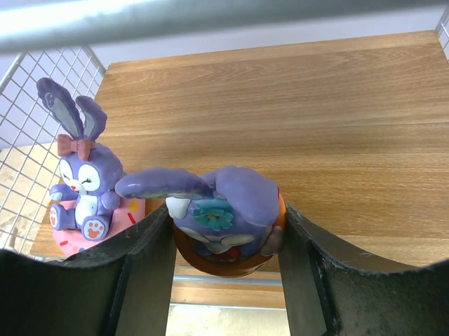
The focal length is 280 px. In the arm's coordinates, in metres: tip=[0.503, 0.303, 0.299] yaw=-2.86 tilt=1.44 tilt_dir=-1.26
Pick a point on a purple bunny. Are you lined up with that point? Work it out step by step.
Purple bunny: at (91, 169)
Spot straight below the gripper: (267, 288)
Error right in the image ≈ -0.072 m
Error up in the image ≈ 0.018 m
Image right, in the arm's axes = (cos(yaw), sin(yaw)) = (cos(-2.86), sin(-2.86)) = (-0.961, -0.278)
Image up, in the arm's axes = (-sin(yaw), cos(yaw)) = (0.278, -0.961)
Move = error right × image right + error up × image up = -0.072 × (-0.961, -0.278) + 0.018 × (0.278, -0.961) = (0.074, 0.003) m
New position = tip + move = (0.503, 0.303) + (0.074, 0.003) = (0.577, 0.306) m
Distance to move = √(0.074² + 0.003²) = 0.074 m
Lined up (within 0.02 m)? 0.074 ≥ 0.02, so no
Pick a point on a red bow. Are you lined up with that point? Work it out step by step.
Red bow: at (67, 146)
Spot straight below the gripper: (267, 288)
Error right in the image ≈ -0.083 m
Error up in the image ≈ 0.028 m
Image right, in the arm's axes = (cos(yaw), sin(yaw)) = (cos(-2.86), sin(-2.86)) = (-0.961, -0.278)
Image up, in the arm's axes = (-sin(yaw), cos(yaw)) = (0.278, -0.961)
Move = error right × image right + error up × image up = -0.083 × (-0.961, -0.278) + 0.028 × (0.278, -0.961) = (0.088, -0.004) m
New position = tip + move = (0.503, 0.303) + (0.088, -0.004) = (0.591, 0.299) m
Distance to move = √(0.088² + (-0.004)²) = 0.088 m
Lined up (within 0.02 m)? 0.088 ≥ 0.02, so no
